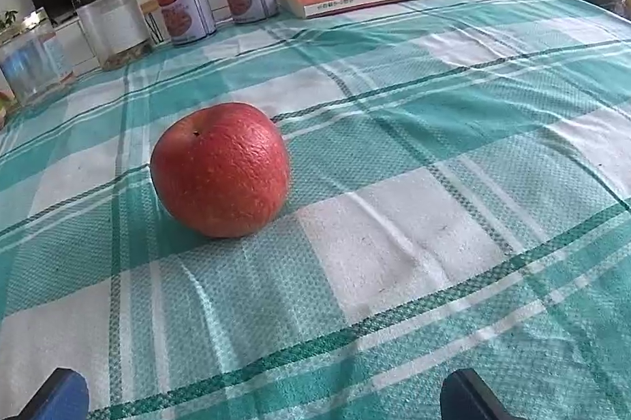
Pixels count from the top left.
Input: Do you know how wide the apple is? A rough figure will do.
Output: Approximately 0.06 m.
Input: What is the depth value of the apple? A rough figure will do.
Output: Approximately 0.17 m.
